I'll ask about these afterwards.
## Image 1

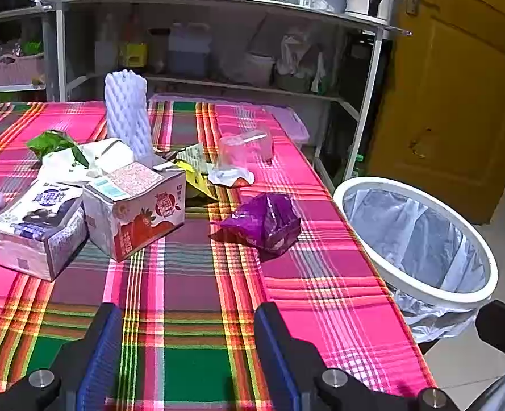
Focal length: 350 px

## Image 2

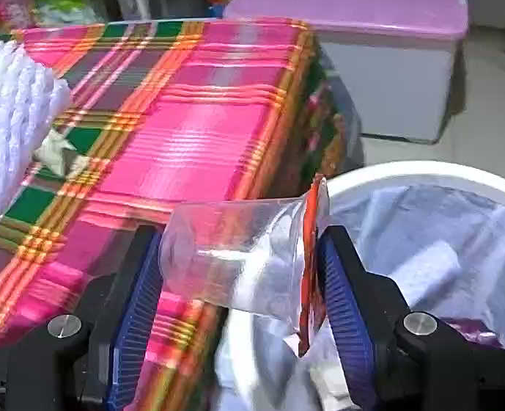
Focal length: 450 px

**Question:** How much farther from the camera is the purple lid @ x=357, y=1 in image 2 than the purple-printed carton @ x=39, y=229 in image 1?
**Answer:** 69.5 centimeters

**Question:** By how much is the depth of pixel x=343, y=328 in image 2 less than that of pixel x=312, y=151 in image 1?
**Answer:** 156.0 centimeters

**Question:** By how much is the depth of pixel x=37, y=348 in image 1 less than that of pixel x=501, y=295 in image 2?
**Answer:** 17.2 centimeters

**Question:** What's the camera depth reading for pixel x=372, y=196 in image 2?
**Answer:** roughly 32.6 centimeters

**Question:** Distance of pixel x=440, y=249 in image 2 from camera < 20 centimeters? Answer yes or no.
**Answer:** no

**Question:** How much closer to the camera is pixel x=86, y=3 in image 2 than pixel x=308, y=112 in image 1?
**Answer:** 32.7 centimeters

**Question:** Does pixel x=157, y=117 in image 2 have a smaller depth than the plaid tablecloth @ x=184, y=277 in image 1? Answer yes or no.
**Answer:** no

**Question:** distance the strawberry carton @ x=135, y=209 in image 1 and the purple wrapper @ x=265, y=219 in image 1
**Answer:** roughly 9.5 centimeters

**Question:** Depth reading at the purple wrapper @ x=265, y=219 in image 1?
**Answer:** roughly 25.8 centimeters

